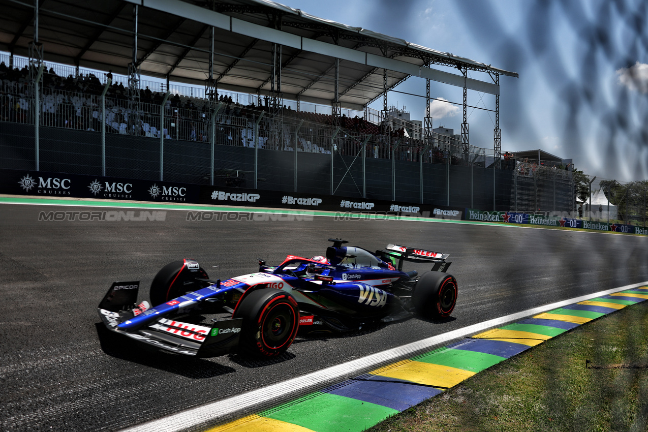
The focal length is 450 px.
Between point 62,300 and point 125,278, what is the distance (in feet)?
4.20

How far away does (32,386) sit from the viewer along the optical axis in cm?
316

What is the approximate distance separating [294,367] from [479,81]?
287 cm

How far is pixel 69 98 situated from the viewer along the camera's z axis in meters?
15.7

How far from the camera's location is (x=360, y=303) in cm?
535

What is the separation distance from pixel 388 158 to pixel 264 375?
21.4m

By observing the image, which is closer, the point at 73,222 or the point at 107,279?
the point at 107,279

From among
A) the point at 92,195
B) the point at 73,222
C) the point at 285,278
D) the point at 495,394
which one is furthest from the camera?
the point at 92,195

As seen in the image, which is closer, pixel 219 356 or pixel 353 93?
pixel 219 356

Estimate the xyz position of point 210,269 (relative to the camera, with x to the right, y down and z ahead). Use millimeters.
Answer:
(-1838, 870, 7227)

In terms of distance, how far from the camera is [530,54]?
1.72 metres

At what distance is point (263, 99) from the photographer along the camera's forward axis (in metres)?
25.9

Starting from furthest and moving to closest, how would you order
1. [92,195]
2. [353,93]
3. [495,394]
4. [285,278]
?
[353,93], [92,195], [285,278], [495,394]

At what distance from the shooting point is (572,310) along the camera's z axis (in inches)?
283

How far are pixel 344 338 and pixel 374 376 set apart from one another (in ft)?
3.66

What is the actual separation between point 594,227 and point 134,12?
30.4m

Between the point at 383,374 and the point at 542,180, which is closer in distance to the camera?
the point at 383,374

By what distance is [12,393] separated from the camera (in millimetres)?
3035

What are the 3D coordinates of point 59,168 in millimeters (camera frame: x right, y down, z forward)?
(-9185, -1648, 15453)

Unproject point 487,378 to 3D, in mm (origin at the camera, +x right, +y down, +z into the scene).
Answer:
(1440, 1433, 3920)

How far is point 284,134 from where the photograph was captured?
813 inches

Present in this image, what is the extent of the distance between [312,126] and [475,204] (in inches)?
472

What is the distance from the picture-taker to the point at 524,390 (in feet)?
12.0
